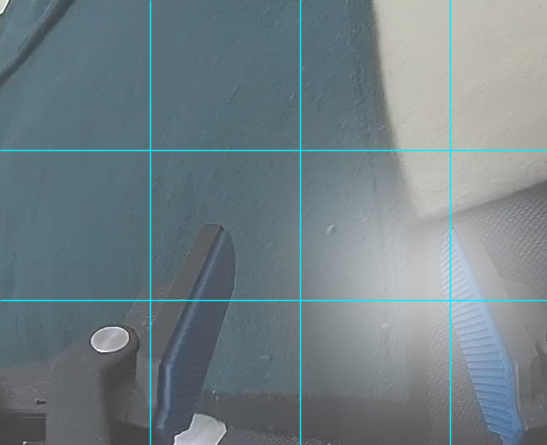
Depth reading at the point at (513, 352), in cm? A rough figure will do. 7cm
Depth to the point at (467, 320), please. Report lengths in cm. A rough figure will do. 9cm
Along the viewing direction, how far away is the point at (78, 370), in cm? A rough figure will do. 8cm
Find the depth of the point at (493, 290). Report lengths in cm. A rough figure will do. 9cm
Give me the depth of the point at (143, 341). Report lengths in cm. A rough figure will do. 8cm
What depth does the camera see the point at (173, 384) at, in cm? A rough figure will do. 8cm
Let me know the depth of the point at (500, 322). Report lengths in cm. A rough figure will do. 8cm
